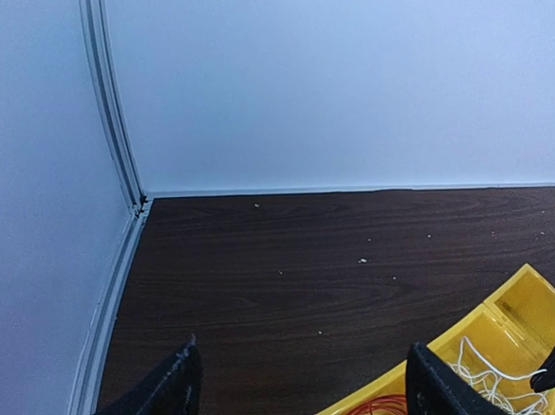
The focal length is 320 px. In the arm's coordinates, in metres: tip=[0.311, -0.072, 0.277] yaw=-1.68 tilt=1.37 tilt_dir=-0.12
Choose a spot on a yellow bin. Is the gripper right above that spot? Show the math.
Yellow bin: at (514, 329)
Spot straight below the gripper: below the picture
Gap right in the picture ≈ 0.250 m
Gap up in the picture ≈ 0.103 m
Picture right, in the arm's axes = (cos(yaw), sin(yaw)) = (cos(-1.68), sin(-1.68)) = (-0.109, -0.994)
Picture up, in the arm's axes = (-sin(yaw), cos(yaw)) = (0.994, -0.109)
Move = gap right × picture right + gap up × picture up = 0.250 × (-0.109, -0.994) + 0.103 × (0.994, -0.109) = (0.075, -0.260) m
Goal = tip + move = (0.311, -0.072) + (0.075, -0.260) = (0.386, -0.332) m
Distance to move = √(0.075² + (-0.260)²) = 0.271 m
Lined up (within 0.02 m)? 0.271 ≥ 0.02, so no
